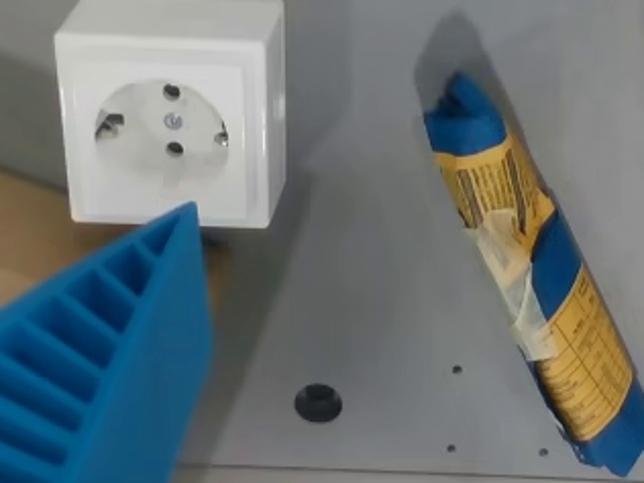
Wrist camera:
Query: Please tell me the depth of the slim blue-and-yellow crinkled plastic bag at <537, 276> as seen from the camera. Tell me briefly.
Result: The depth is 16.0 inches.
Query: Could you work out the distance between the white square wall socket at <170, 109> and point <378, 223>? Tell me briefly.
Result: Close to 3.5 inches.
Query: What's the range from the camera to point <121, 170>? Tell me briefly.
Result: That's 15.3 inches.
Query: Depth reading at the white square wall socket at <170, 109>? Tell me briefly.
Result: I'd say 15.3 inches.
Query: Camera distance of point <25, 127>? Tell me briefly.
Result: Point <25, 127> sits about 16.9 inches away.
Query: Camera distance of point <378, 223>? Tell me briefly.
Result: It's roughly 17.1 inches from the lens.
